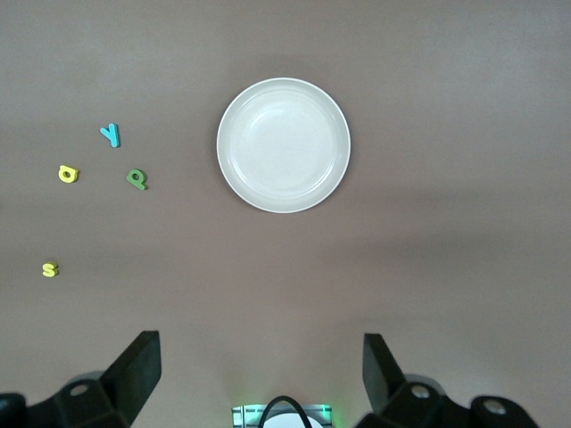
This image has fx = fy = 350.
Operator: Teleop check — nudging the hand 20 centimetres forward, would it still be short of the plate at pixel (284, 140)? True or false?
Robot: true
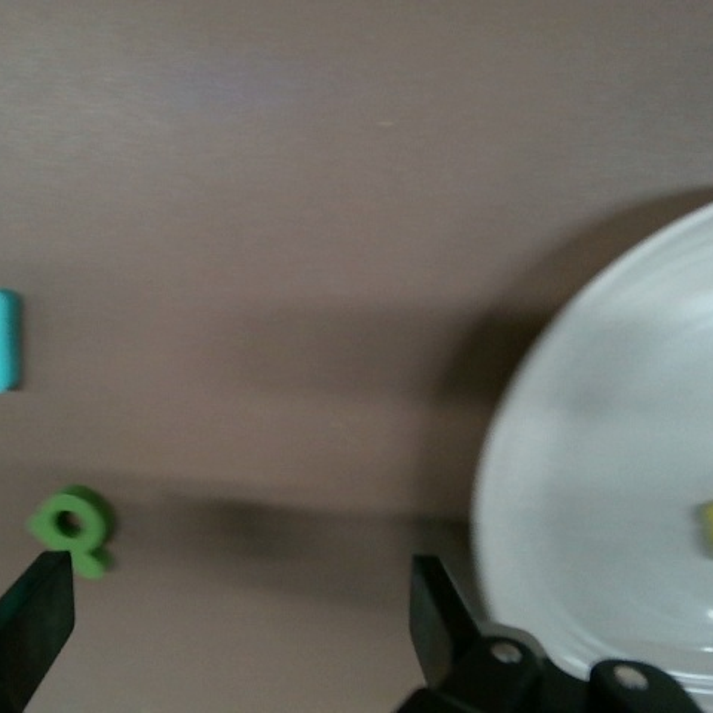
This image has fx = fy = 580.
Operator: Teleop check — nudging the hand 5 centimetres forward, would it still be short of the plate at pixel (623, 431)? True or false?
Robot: false
